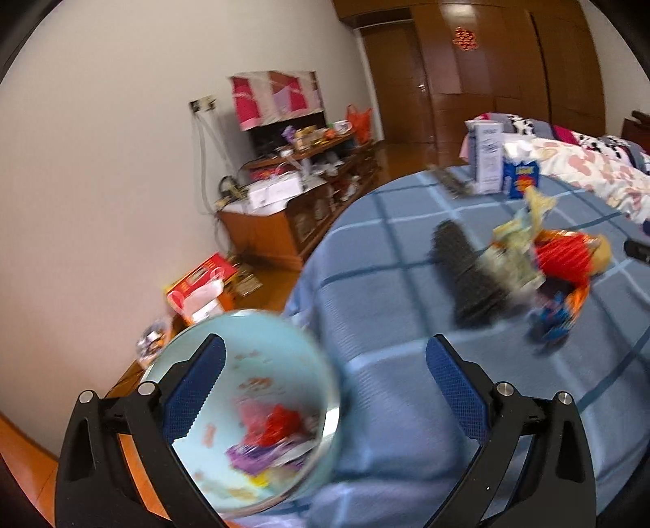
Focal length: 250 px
nearer the camera? the surface at 397,257 or the surface at 347,133
The surface at 397,257.
Quick one: depth of the surface at 177,297?
Roughly 972 millimeters.
Please compare the surface at 471,282 and the surface at 409,94 and say which is nearer to the camera.
The surface at 471,282.
From where this photo was taken, how far away is the surface at 282,447?
Roughly 258 millimeters.
Estimate the distance that separates the surface at 347,133 and the surface at 409,94.
Roughly 2363 millimeters.
Give me the range from the camera to the surface at 402,214.
Roughly 352 millimeters.
Report the point-to-point distance between the surface at 402,214 and the surface at 471,282.
Roughly 189 millimeters.
